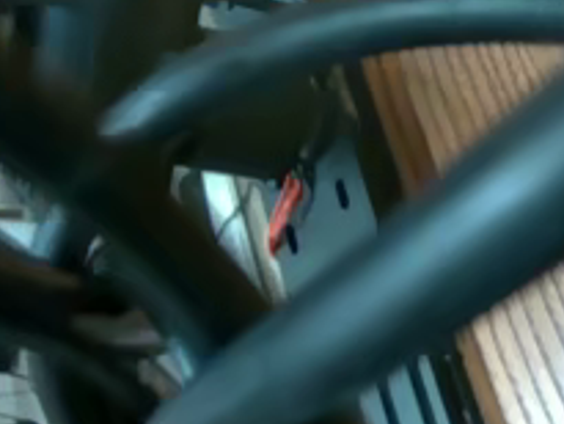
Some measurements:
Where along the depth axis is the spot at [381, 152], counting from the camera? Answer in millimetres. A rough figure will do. 398 mm
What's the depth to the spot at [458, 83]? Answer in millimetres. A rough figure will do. 387 mm
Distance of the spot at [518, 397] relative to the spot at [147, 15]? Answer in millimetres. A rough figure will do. 198 mm
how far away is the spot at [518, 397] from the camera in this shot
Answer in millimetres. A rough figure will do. 337 mm
